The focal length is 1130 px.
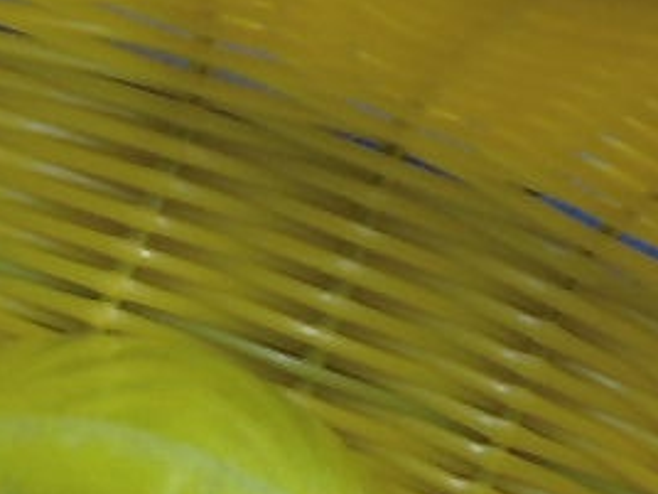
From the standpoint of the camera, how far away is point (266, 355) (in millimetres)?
173

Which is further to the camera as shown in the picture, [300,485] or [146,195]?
[146,195]

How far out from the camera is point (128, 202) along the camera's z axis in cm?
17.0

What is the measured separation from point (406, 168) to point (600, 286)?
0.035 meters

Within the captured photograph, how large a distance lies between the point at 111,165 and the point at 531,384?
0.237ft

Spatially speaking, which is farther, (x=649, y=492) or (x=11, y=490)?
(x=649, y=492)

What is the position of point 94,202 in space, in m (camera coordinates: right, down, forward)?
(-0.035, -0.007, 0.170)

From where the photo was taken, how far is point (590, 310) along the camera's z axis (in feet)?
0.572

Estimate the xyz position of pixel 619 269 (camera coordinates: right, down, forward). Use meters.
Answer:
(0.044, 0.003, 0.173)

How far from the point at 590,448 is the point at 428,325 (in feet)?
0.103

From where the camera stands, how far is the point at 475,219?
17.2 centimetres

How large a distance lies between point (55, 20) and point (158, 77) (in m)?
0.017

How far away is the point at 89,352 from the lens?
6.18 inches

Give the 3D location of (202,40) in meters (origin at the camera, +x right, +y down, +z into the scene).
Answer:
(-0.018, -0.030, 0.162)

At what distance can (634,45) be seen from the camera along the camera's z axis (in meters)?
0.132

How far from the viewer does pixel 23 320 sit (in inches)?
6.71

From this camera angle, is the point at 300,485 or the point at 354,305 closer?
the point at 300,485

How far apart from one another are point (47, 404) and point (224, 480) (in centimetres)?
2.3

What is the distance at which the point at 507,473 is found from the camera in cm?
17.6

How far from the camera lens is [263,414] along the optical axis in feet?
0.498

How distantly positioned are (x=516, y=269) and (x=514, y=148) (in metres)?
0.020
